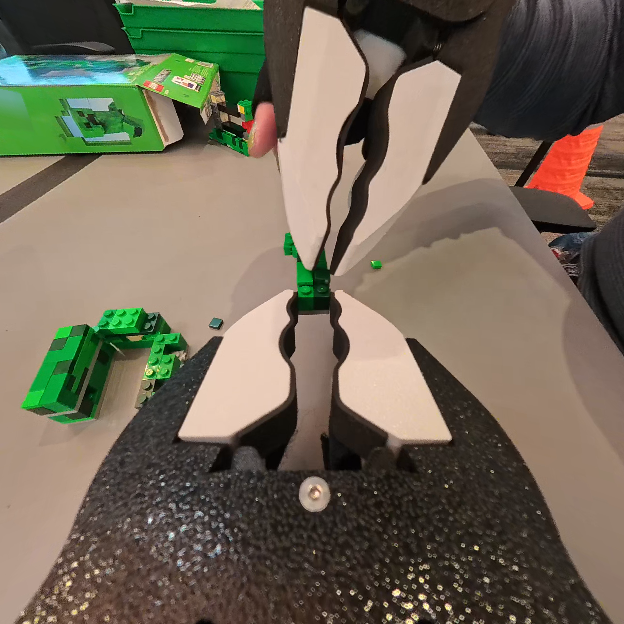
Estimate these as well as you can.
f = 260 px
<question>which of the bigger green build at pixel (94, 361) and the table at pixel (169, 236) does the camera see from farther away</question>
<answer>table</answer>
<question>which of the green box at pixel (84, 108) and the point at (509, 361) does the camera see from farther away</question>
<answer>green box at pixel (84, 108)</answer>
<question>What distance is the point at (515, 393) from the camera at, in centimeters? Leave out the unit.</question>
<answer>17.0</answer>
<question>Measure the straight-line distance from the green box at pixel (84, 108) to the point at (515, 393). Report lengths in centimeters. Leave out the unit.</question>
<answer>55.1</answer>
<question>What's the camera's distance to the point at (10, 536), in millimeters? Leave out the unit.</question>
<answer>123</answer>
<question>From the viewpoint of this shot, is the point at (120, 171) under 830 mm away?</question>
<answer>yes</answer>
